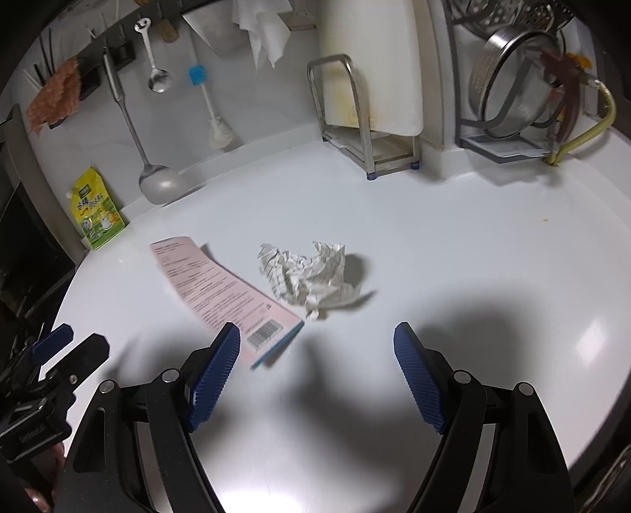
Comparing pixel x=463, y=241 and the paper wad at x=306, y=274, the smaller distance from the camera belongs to the paper wad at x=306, y=274.
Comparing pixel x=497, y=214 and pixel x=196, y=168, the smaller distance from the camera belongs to pixel x=497, y=214.
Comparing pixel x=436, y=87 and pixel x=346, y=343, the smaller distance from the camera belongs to pixel x=346, y=343.
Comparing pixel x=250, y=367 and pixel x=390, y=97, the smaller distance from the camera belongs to pixel x=250, y=367.
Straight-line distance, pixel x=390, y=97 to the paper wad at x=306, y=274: 19.4 centimeters.
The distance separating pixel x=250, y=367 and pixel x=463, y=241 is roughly 21.1 centimeters.
